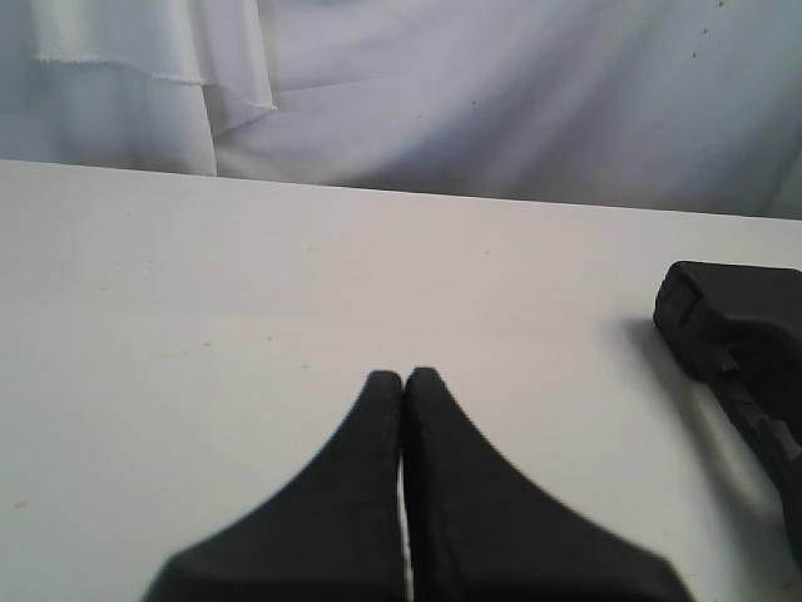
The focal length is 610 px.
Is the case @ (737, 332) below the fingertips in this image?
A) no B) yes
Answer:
A
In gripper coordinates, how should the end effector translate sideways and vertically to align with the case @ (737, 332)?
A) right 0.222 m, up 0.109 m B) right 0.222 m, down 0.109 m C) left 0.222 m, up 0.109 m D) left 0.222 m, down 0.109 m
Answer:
B
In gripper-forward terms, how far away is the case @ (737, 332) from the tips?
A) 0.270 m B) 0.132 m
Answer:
A
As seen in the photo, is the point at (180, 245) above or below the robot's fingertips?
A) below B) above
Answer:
B
